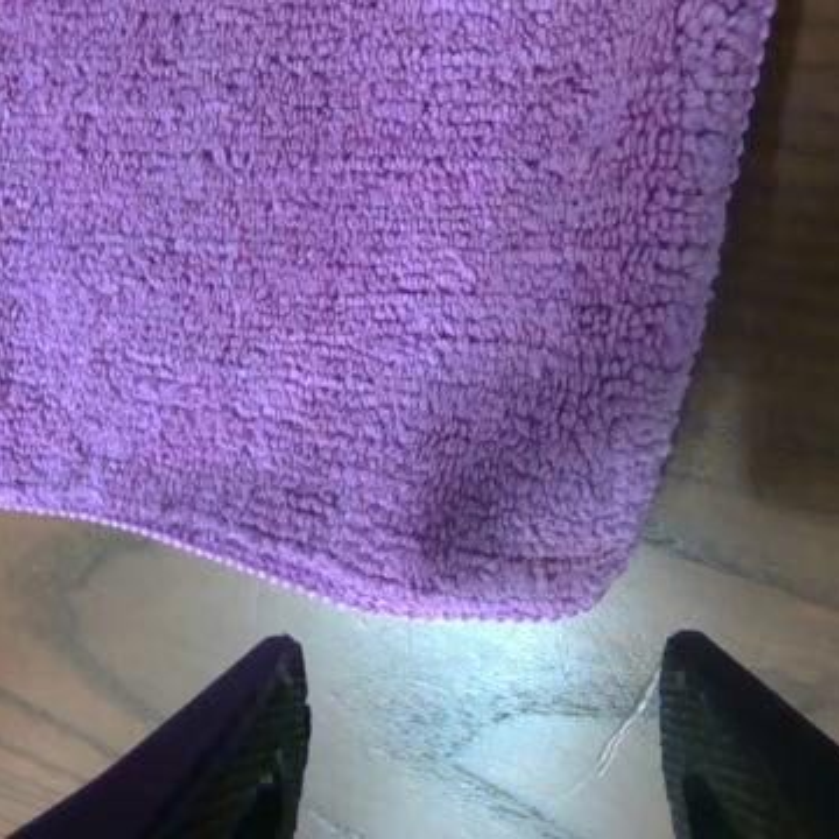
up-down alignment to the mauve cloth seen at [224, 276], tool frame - up 4.1 cm
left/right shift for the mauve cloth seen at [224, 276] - left 4.0 cm
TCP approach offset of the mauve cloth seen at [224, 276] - 4.7 cm
